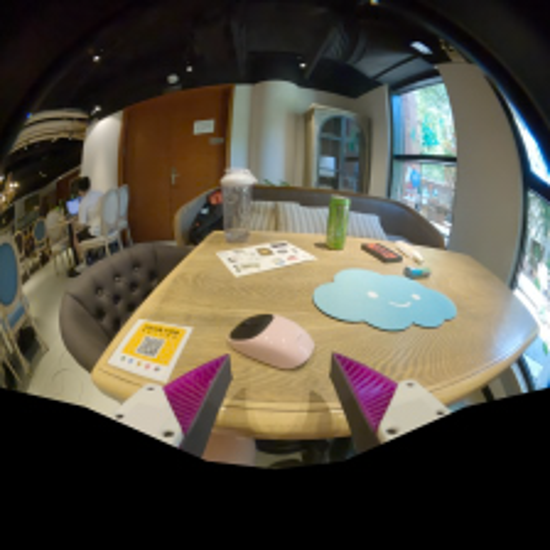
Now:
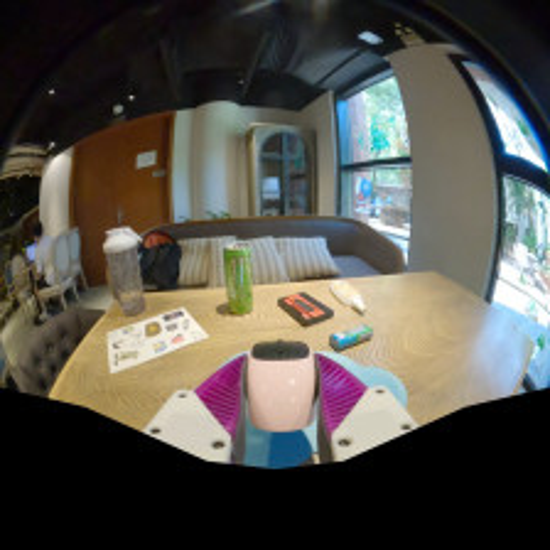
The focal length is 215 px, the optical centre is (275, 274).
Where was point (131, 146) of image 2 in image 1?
[188, 113]
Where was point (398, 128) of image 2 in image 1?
[446, 129]
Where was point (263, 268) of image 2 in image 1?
hidden
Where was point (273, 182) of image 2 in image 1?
[330, 161]
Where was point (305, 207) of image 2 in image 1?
[357, 188]
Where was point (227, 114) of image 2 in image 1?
[287, 93]
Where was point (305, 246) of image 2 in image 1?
[362, 220]
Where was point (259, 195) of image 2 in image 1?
[316, 170]
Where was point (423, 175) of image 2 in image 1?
[465, 176]
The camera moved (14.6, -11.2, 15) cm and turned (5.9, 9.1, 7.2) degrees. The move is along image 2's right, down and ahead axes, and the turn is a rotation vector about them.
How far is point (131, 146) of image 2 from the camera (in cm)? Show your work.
Same point in image 1: (188, 113)
Lens distortion: too large to triangulate
Estimated depth ≈ 210.2 cm
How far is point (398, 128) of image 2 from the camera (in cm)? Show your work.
Same point in image 1: (446, 129)
Lens distortion: too large to triangulate
Estimated depth ≈ 130.1 cm
